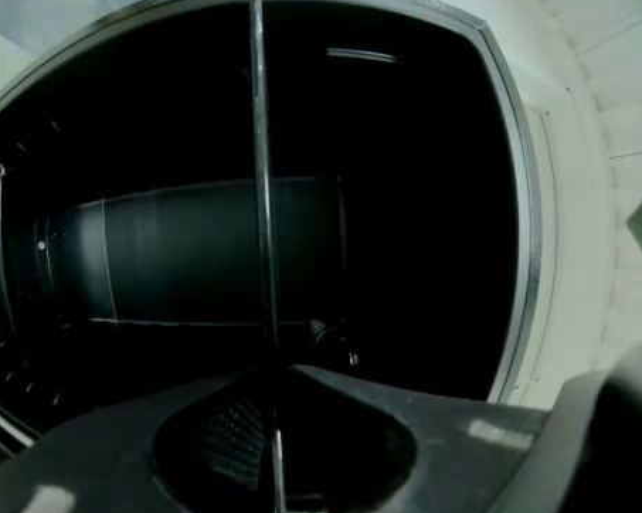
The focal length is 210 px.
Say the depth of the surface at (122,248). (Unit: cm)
30.9
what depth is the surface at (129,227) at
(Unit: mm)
310
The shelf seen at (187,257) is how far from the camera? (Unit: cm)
33.8
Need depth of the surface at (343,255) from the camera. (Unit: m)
0.391
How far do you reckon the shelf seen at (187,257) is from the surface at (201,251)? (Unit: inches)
1.2
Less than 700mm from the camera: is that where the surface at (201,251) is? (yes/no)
Yes.
